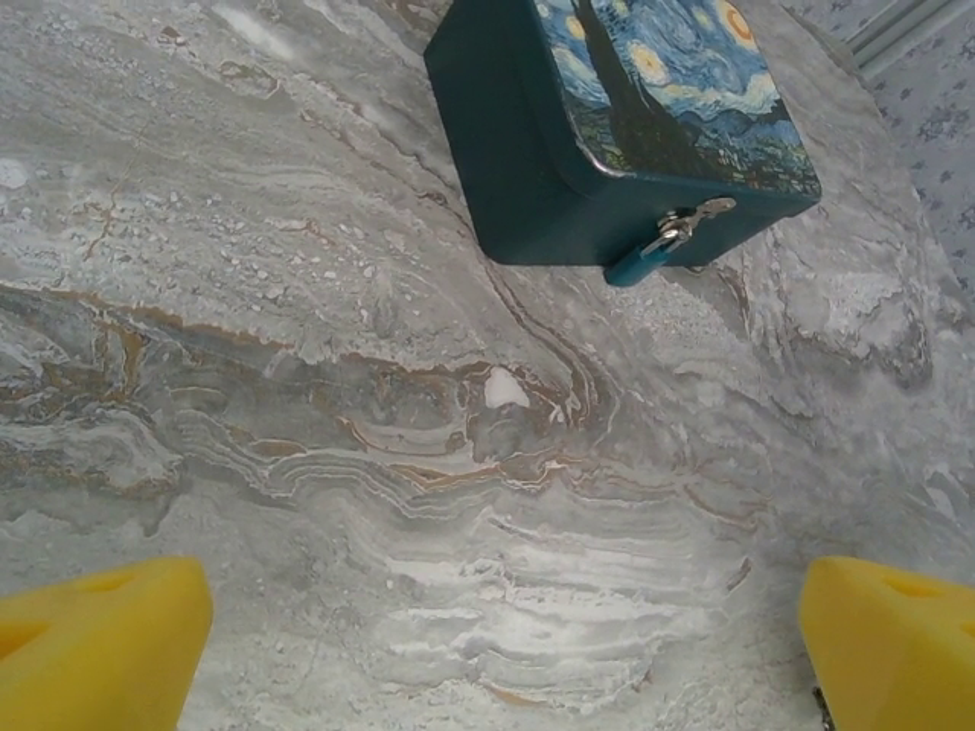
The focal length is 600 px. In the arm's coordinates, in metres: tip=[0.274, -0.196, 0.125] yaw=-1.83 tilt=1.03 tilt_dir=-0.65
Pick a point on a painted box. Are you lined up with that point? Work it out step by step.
Painted box: pixel (600, 118)
Going straight down, the gripper lands at: (304, 624)
Error right in the picture ≈ 0.061 m
Error up in the picture ≈ 0.170 m
Picture right, in the arm's axes = (cos(yaw), sin(yaw)) = (cos(-1.83), sin(-1.83)) = (-0.256, -0.967)
Picture up, in the arm's axes = (-sin(yaw), cos(yaw)) = (0.967, -0.256)
Move = error right * picture right + error up * picture up = 0.061 * (-0.256, -0.967) + 0.170 * (0.967, -0.256) = (0.149, -0.103) m
Target = tip + move = (0.274, -0.196) + (0.149, -0.103) = (0.423, -0.299) m
Distance to move = sqrt(0.149^2 + (-0.103)^2) = 0.181 m
Lined up (within 0.02 m)? 0.181 >= 0.02, so no
